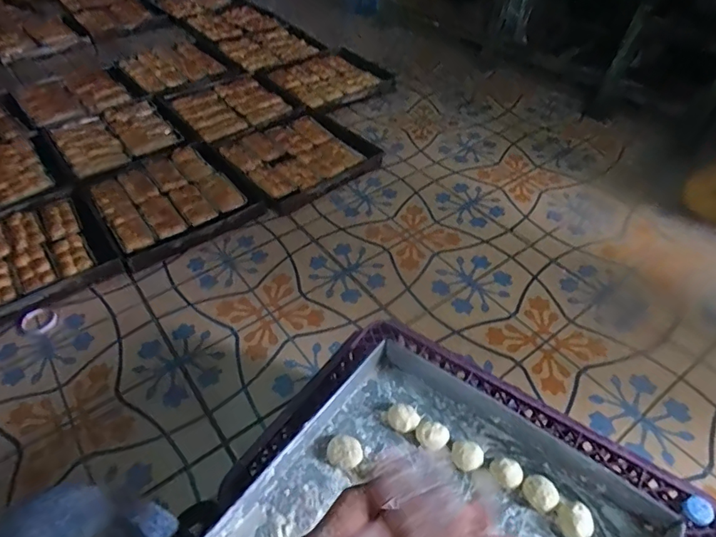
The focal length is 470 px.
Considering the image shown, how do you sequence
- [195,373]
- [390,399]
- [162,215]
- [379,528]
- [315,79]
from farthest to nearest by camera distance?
1. [315,79]
2. [162,215]
3. [195,373]
4. [390,399]
5. [379,528]

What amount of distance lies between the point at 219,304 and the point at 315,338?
0.285 m

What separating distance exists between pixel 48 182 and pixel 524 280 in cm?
167.2

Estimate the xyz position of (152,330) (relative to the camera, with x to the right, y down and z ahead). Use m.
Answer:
(-0.532, 0.161, 1.212)

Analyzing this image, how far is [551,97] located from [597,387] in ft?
4.618

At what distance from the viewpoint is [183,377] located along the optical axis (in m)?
1.116

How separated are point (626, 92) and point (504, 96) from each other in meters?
0.469

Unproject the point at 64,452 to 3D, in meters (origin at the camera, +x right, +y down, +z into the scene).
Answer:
(-0.637, 0.398, 1.015)

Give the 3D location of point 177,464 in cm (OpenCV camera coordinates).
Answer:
(-37.5, 40.7, 97.4)

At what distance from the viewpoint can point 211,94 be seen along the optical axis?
76.19 inches

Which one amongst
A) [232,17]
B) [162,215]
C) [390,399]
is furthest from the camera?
[232,17]

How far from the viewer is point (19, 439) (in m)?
1.046

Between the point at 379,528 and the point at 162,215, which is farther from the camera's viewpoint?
the point at 162,215

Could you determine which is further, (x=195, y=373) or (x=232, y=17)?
(x=232, y=17)

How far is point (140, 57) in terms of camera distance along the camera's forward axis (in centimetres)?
232.0

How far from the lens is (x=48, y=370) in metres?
1.137

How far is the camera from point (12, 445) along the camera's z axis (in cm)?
103.4

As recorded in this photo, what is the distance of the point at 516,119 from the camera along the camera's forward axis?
189.3 centimetres

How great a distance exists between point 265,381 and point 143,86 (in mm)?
1732

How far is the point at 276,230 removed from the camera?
146.1cm

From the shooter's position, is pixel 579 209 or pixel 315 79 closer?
pixel 579 209

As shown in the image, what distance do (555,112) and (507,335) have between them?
1.200 metres

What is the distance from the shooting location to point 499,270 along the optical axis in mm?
1326
